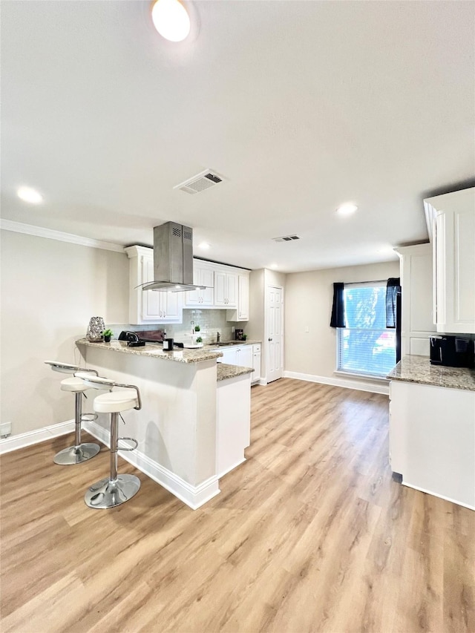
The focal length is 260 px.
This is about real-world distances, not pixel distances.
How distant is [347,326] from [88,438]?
496 centimetres

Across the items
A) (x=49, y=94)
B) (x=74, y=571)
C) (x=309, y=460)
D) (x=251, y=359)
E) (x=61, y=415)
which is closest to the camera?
(x=49, y=94)

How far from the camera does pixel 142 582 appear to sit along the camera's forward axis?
148cm

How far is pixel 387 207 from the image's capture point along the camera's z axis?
250 centimetres

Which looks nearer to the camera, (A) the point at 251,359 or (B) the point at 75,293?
(B) the point at 75,293

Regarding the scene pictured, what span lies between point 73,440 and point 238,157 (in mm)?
3617

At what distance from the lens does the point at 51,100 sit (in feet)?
4.16

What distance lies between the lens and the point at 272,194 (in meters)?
2.24

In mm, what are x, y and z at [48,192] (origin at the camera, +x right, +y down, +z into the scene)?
(-1622, -1064, 2217)

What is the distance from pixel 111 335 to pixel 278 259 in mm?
3096

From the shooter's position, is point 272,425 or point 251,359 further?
point 251,359

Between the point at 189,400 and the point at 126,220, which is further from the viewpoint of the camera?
the point at 126,220

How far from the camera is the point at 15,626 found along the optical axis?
127 centimetres

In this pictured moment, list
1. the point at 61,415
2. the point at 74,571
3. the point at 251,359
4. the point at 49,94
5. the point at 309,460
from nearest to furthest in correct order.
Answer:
the point at 49,94 < the point at 74,571 < the point at 309,460 < the point at 61,415 < the point at 251,359

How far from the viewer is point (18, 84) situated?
1181 millimetres

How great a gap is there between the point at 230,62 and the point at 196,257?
3708 millimetres

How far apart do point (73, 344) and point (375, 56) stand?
391 centimetres

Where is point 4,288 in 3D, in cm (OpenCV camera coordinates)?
(-260, -31, 288)

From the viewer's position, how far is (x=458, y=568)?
1567 mm

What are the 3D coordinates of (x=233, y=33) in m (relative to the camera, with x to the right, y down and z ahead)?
(-0.02, -1.05, 0.96)

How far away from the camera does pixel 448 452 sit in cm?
215

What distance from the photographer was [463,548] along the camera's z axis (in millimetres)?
1699

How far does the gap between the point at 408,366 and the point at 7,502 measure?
13.2 ft
